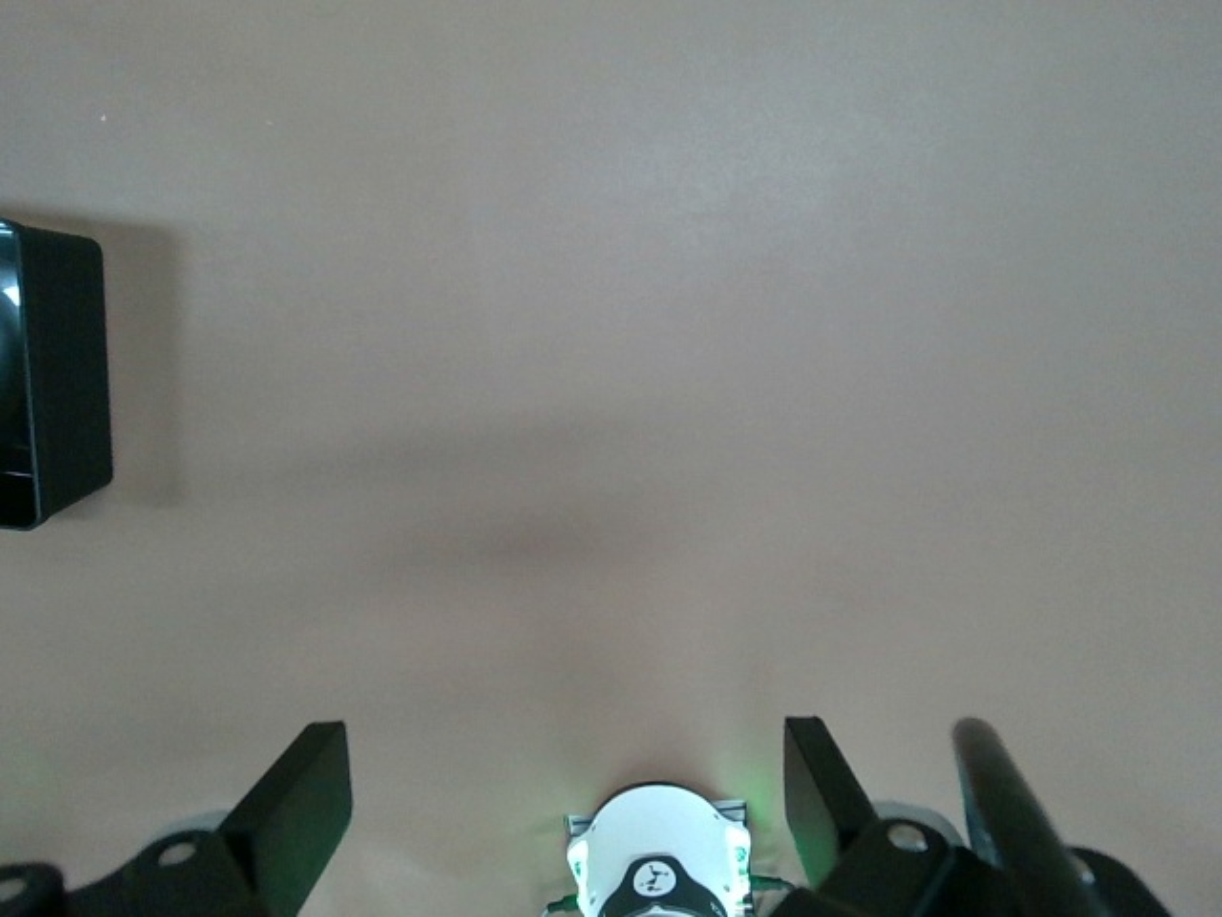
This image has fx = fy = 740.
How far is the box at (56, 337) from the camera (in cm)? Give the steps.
Physical size ≈ 22.5 cm
Edges: (56, 232), (56, 512)
Size in the image = 512 - 232 = 280 px
Distance from the camera = focal length * physical size / size in the image = 740 * 22.5 / 280 = 59.5 cm
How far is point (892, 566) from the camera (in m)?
0.689
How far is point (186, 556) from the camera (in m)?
0.708
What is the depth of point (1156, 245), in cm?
61.3
